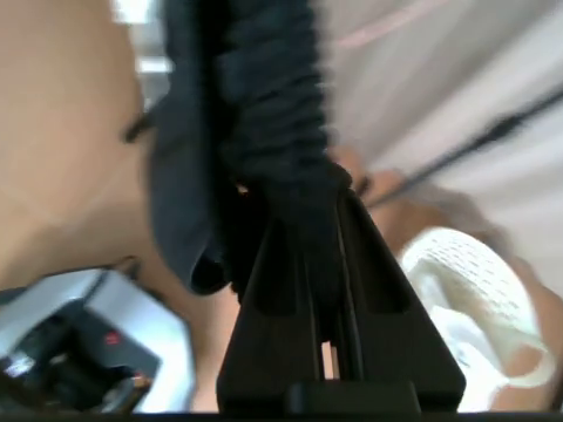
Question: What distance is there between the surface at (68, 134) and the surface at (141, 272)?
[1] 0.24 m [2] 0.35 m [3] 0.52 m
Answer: 3

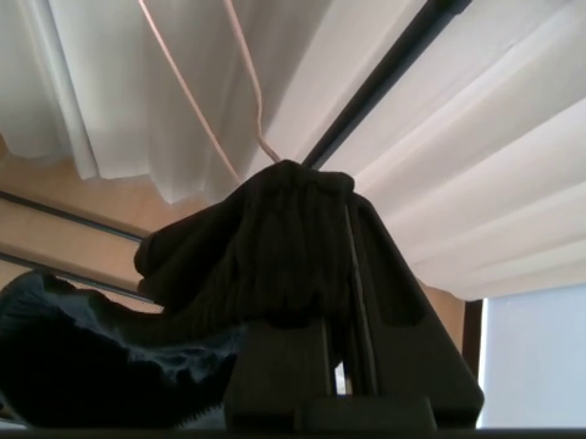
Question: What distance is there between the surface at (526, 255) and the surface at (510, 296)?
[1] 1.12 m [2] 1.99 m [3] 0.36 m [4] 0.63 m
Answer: 3

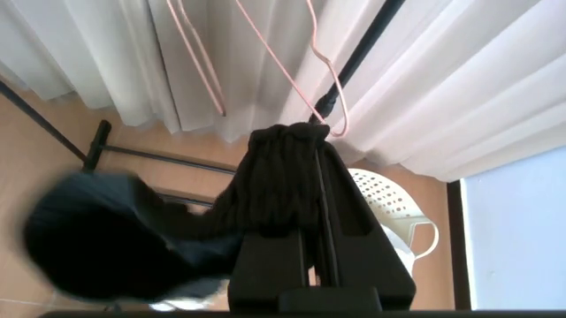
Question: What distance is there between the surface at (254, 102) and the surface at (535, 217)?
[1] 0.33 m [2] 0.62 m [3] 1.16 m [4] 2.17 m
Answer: 3

